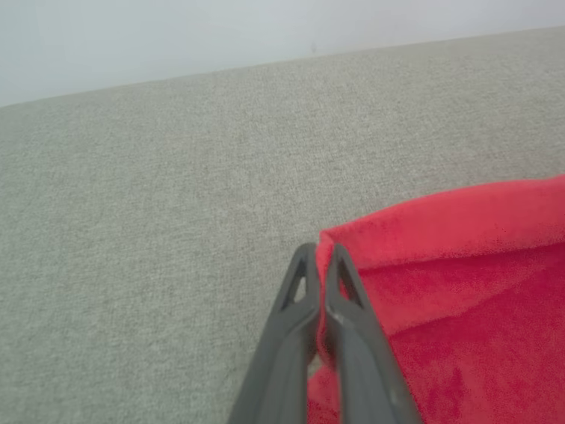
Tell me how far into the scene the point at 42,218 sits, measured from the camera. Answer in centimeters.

20.2 cm

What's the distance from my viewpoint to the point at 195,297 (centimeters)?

15.6 cm

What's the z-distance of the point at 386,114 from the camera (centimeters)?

23.1 cm

